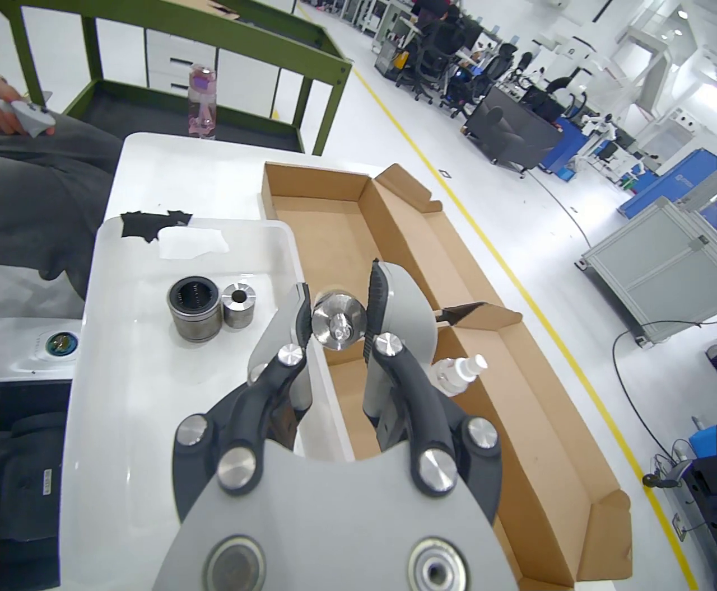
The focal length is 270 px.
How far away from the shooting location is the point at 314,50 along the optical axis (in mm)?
559

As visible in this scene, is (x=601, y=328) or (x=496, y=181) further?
(x=496, y=181)

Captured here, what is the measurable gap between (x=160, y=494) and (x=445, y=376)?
0.994ft

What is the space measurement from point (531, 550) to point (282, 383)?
16.24 inches

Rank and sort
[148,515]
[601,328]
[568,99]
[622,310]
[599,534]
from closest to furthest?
[148,515], [599,534], [601,328], [622,310], [568,99]

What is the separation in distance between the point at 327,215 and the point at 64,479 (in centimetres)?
47.9

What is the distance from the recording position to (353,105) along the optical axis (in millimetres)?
2632

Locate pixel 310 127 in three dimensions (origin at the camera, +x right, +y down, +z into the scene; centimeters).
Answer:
(-29.0, -124.7, 207.1)

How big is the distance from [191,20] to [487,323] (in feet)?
2.596

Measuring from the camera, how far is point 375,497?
53mm

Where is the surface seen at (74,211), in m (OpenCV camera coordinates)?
(-0.488, -0.134, 0.455)

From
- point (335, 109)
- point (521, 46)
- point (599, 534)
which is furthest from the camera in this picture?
point (521, 46)

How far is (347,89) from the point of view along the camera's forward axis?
2853 mm

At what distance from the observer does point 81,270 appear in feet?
1.648

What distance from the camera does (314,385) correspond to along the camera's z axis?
0.264 meters

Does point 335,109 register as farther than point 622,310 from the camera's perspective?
No

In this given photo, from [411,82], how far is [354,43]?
4.818ft

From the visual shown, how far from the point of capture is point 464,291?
0.542 metres

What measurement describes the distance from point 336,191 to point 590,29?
594.2 centimetres

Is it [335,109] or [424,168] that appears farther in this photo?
[424,168]

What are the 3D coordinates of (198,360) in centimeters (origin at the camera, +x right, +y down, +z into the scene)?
(-17.5, 8.8, 31.3)

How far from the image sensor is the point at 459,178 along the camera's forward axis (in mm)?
2531

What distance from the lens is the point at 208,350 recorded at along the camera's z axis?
0.324 metres
